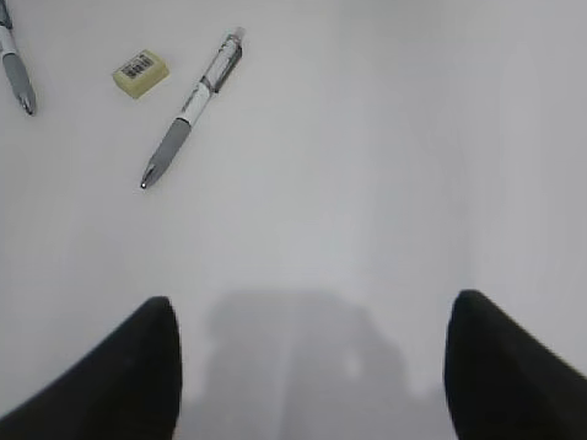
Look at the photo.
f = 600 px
Say which is nearer to the lens: the surface at (208, 132) or the surface at (265, 377). Reply in plain English.
Answer:
The surface at (265, 377), I think.
Is it more than 700 mm from the camera to the surface at (68, 343)? Return a boolean.
Answer:
False
how about the surface at (16, 353), is it farther than 150 mm from the camera
Return a boolean.
Answer:
True
Is the surface at (192, 314) nearer than 630 mm to the camera or not? Return a boolean.
Answer:
True
Estimate the distance between the camera and the surface at (583, 20). Roughly is fine. Reply in plain English.
Answer:
442 mm or so.
Can you tell how far the surface at (518, 4) is from the camera? Roughly is fine. Reply in plain English.
Answer:
Depth: 452 mm.
